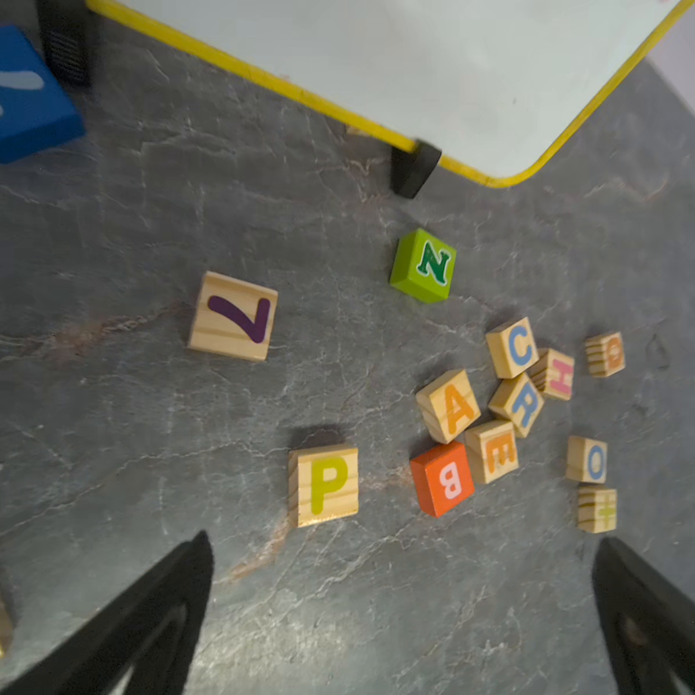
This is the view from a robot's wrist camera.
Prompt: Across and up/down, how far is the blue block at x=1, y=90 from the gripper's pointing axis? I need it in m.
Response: Left 0.127 m; up 0.100 m.

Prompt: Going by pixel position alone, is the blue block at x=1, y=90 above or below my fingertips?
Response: Above.

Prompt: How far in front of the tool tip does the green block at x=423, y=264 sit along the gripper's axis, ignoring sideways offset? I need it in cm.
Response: 14.4 cm.

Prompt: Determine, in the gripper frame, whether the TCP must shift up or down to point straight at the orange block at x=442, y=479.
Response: Down.

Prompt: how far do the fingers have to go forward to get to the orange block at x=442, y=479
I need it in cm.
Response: 9.7 cm.

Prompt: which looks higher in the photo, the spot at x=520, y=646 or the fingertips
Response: The fingertips.

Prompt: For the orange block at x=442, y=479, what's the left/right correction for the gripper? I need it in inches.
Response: Right 1.2 in.

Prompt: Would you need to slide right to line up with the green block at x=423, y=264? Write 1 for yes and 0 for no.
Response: 1

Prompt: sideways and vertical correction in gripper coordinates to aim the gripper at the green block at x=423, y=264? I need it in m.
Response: Right 0.020 m; up 0.028 m.

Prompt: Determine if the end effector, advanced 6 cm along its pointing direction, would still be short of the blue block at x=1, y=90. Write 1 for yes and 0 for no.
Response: 1

